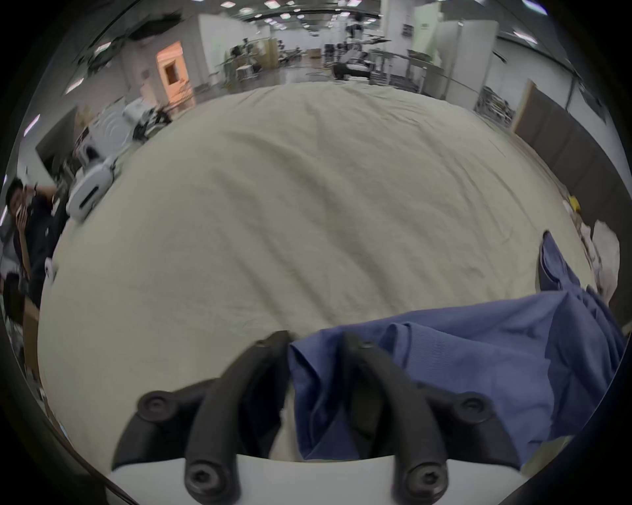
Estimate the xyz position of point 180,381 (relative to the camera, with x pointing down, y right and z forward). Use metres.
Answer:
(0.108, -0.114, 0.104)

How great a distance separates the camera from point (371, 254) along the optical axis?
6.19 inches

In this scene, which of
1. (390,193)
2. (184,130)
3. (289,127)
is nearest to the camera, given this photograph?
(390,193)

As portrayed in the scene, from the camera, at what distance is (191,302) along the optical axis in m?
0.139

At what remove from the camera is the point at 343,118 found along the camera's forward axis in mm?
313

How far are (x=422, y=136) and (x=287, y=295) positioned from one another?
1.251ft

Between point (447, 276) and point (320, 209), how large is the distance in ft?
0.457

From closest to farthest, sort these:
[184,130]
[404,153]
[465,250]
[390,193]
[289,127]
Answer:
[465,250]
[390,193]
[404,153]
[289,127]
[184,130]

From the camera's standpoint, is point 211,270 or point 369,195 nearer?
point 211,270

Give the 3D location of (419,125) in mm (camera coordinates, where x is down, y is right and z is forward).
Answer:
(-291, 234, 317)

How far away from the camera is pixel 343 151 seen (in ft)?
0.789

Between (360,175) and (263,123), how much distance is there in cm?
25.2

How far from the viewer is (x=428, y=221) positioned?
0.575ft

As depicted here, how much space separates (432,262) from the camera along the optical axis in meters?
0.151

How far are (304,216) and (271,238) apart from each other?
3.9 centimetres

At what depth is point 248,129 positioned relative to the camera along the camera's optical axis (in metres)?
0.303

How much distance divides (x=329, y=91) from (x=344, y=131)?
1.160 feet

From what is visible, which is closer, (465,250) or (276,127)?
(465,250)

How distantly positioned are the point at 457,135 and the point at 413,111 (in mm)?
144

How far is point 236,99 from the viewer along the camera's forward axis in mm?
479

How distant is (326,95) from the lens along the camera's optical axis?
1.379 feet

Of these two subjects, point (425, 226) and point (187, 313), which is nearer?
point (187, 313)

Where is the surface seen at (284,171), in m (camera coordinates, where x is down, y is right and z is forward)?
(-0.102, -0.039, 0.218)
